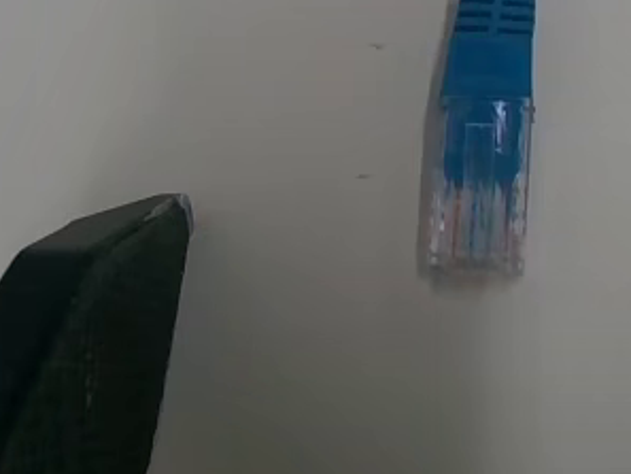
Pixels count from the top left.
The distance between the lens and point (x=181, y=413) is 99 mm.
The direct distance between point (x=75, y=247) and point (x=45, y=209) works out to 33 mm.
Point (x=600, y=94) lies at roughly 106 mm from the camera.
The range from the camera to point (x=154, y=219) is 95 mm.
Along the camera's viewing axis, point (x=389, y=196) is 106 mm out.
